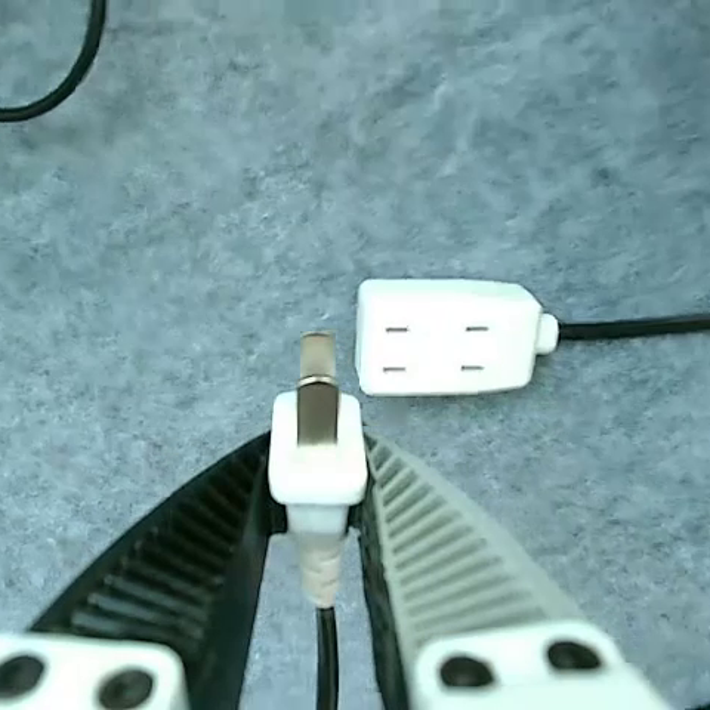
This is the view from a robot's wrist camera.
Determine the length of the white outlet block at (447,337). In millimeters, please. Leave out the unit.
58
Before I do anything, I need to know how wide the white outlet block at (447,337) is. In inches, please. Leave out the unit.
1.3
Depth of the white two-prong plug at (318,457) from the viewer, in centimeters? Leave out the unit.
11.7
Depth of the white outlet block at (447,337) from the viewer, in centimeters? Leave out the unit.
17.9
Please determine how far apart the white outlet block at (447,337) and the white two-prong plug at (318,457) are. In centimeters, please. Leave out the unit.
7.4
